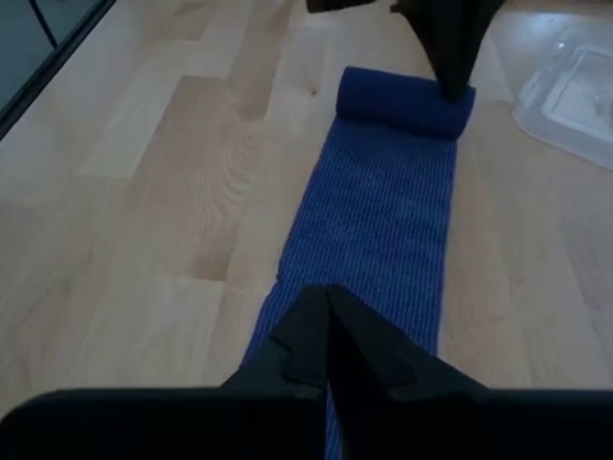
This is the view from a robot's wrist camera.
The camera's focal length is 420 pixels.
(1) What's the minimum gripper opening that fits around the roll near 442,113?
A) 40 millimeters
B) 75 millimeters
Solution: A) 40 millimeters
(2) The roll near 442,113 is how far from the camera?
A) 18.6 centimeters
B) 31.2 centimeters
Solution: B) 31.2 centimeters
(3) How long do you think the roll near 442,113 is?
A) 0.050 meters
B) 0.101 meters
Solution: B) 0.101 meters
